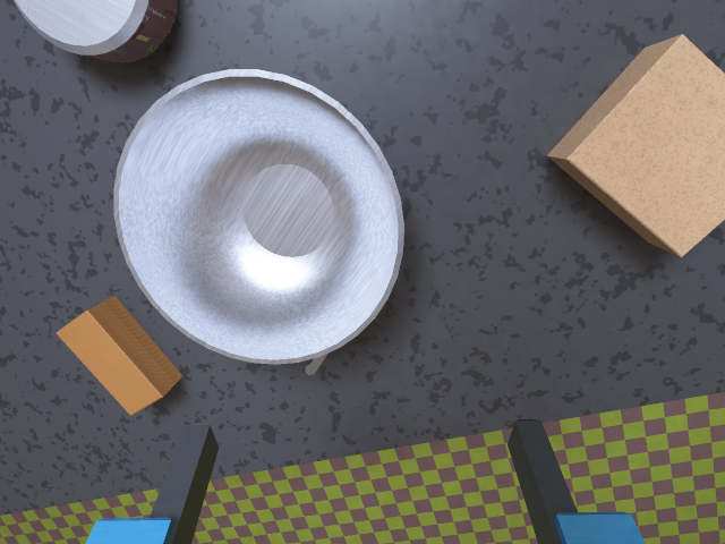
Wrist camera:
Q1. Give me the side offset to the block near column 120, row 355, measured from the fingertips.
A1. Left 171 millimetres.

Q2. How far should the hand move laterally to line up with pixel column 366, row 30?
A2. Right 4 millimetres.

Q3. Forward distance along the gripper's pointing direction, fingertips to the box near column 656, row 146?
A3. 134 millimetres.

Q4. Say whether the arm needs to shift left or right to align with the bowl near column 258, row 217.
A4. Left.

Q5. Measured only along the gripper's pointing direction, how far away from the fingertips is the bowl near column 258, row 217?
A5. 175 millimetres.

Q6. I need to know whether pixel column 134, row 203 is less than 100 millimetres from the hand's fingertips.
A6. No.

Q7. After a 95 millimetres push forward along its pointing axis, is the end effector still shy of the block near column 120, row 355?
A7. Yes.

